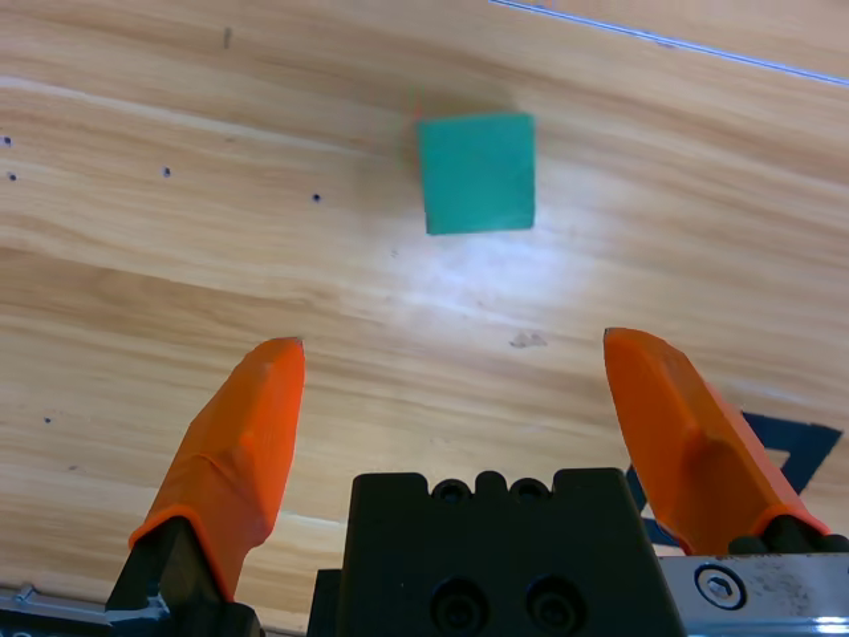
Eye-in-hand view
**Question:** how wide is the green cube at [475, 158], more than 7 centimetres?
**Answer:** no

